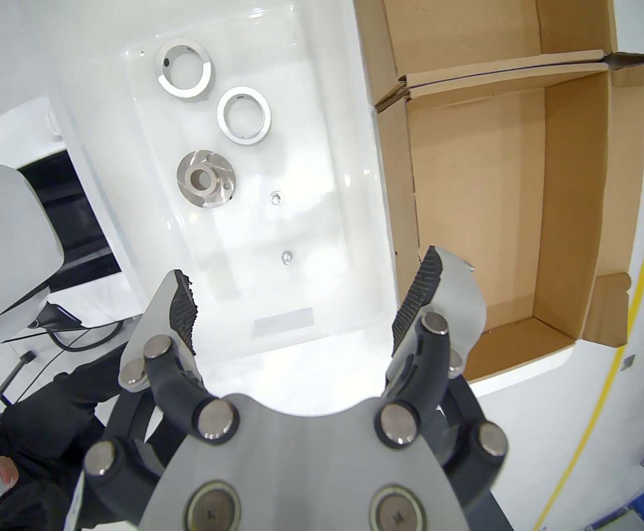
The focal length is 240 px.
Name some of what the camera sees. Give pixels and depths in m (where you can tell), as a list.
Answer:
- rings [183,68]
- fasteners [275,198]: 0.258 m
- hub [205,179]: 0.232 m

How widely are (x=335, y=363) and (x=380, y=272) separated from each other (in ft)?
0.477

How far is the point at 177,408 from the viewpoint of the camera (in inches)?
2.47

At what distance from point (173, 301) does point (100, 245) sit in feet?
2.247

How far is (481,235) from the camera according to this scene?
0.292m

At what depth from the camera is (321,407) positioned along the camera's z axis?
361 mm

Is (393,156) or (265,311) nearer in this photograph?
(393,156)

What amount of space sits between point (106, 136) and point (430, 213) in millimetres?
349

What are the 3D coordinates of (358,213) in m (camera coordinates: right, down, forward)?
(0.052, -0.048, 0.271)

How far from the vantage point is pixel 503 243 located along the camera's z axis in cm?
29.8

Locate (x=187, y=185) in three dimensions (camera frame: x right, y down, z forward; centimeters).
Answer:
(-11.6, -6.6, 22.6)

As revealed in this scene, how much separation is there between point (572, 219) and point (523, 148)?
0.335 ft

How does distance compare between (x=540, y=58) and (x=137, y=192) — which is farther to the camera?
(x=137, y=192)

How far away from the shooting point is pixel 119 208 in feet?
0.818

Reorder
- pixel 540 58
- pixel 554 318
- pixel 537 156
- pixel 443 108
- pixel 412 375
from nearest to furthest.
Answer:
pixel 412 375
pixel 540 58
pixel 443 108
pixel 537 156
pixel 554 318

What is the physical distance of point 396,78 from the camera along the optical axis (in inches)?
6.91

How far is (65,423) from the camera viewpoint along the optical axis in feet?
2.050

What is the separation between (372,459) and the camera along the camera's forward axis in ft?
0.167
